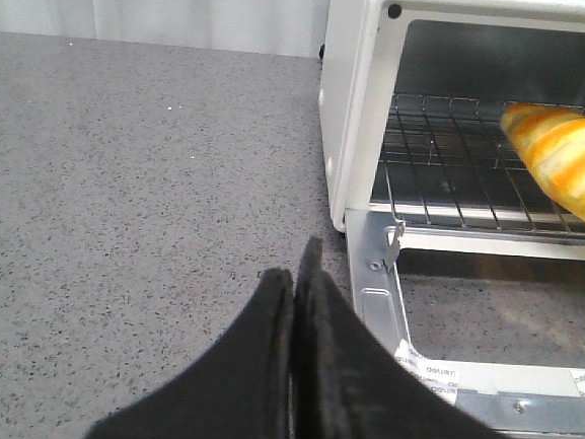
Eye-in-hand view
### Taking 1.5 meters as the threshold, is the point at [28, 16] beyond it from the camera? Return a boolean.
False

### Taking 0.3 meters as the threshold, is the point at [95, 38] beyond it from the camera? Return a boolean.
True

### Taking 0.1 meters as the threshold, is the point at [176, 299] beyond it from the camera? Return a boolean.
True

